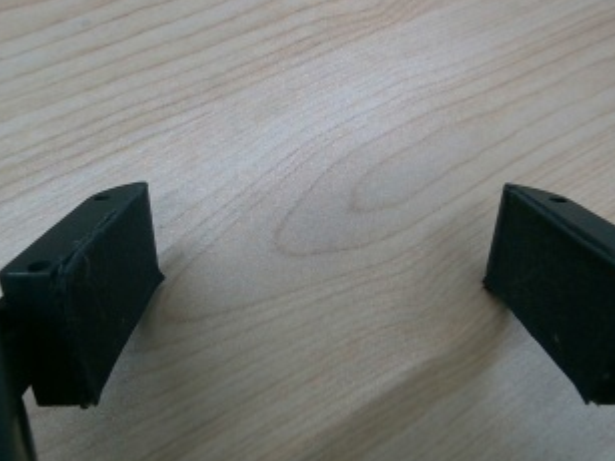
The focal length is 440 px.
Depth of the surface at (547, 25) from the viewer?
[a] 6.6 cm
[b] 13.6 cm
[b] 13.6 cm
camera to the surface at (323, 203) distance pls
[a] 18.6 cm
[b] 10.8 cm
[b] 10.8 cm
What's the extra depth of the surface at (517, 11) beyond the surface at (113, 277)?
[a] 4.3 cm
[b] 6.8 cm
[b] 6.8 cm
Can you tell me whether the surface at (271, 273) or the surface at (13, 25) is closer to the camera?
[a] the surface at (271, 273)
[b] the surface at (13, 25)
[a] the surface at (271, 273)
camera to the surface at (355, 85) distance pls
[a] 12.4 cm
[b] 7.4 cm
[a] 12.4 cm
Give the 3D distance separating the surface at (13, 25) and the surface at (517, 11).
[a] 5.1 cm
[b] 15.7 cm
[c] 8.9 cm
[b] 15.7 cm
What is the direct line distance between the surface at (547, 25) and the surface at (323, 203)?
[a] 20.6 cm
[b] 9.6 cm
[b] 9.6 cm
